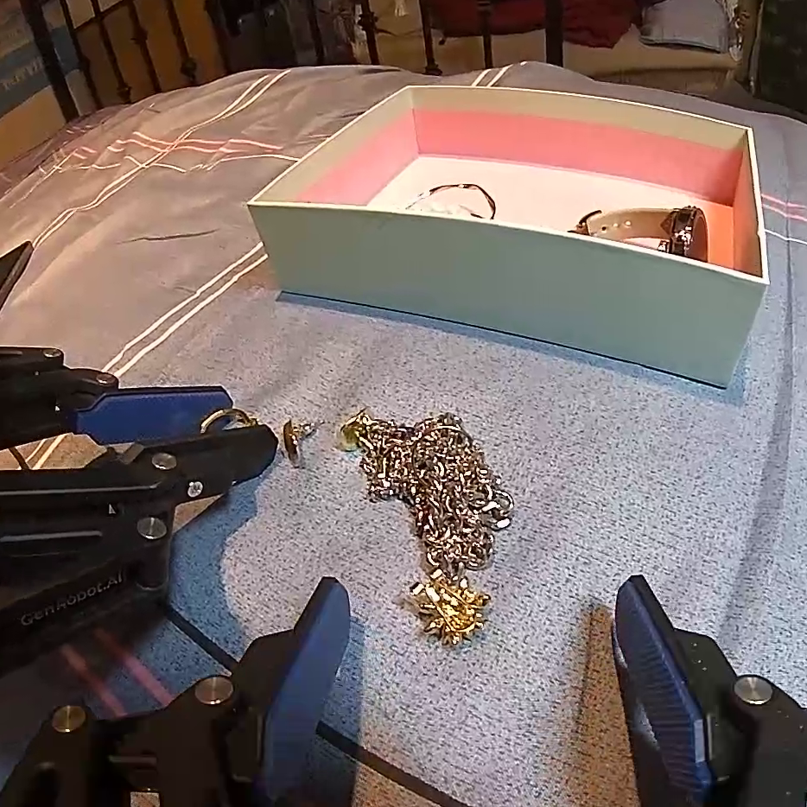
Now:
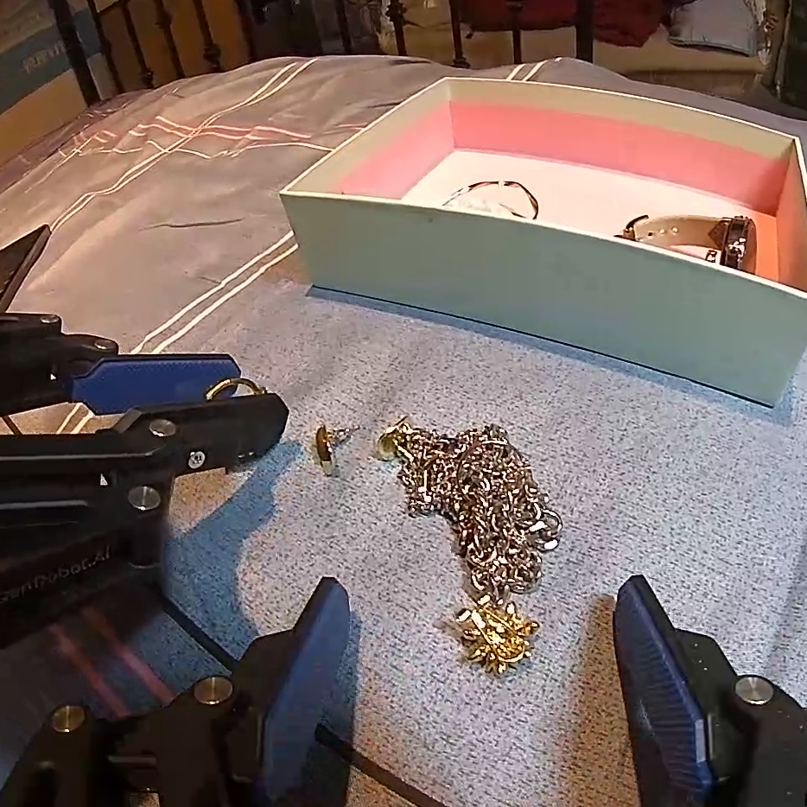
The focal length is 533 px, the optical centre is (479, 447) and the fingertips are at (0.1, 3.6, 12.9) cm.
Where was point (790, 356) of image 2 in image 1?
[737, 337]
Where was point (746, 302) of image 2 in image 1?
[695, 288]
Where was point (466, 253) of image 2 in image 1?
[427, 255]
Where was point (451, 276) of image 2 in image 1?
[410, 276]
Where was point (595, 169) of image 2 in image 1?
[556, 169]
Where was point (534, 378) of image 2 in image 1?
[488, 368]
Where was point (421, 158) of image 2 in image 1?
[385, 165]
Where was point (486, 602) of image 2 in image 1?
[439, 576]
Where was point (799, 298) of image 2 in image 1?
[742, 280]
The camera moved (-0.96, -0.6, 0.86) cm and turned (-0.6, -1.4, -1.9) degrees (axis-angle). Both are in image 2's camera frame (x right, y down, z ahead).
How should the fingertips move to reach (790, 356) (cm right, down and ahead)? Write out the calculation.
Match in image 1: (737, 337)
Lens distortion: too large to triangulate
Depth ~ 14.8 cm
Right of the camera ~ 10.0 cm
Down from the camera ~ -2.9 cm
Offset = (right, down, depth) - fingertips = (10.0, -2.9, 14.8) - (0.1, 3.6, 12.9) = (9.9, -6.5, 1.9) cm
Is that point where the fingertips would close? no
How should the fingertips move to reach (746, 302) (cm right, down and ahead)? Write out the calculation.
Match in image 1: (695, 288)
Lens distortion: too large to triangulate
Depth ~ 14.1 cm
Right of the camera ~ 8.0 cm
Down from the camera ~ -4.3 cm
Offset = (right, down, depth) - fingertips = (8.0, -4.3, 14.1) - (0.1, 3.6, 12.9) = (7.9, -7.9, 1.2) cm
Is that point where the fingertips would close? no
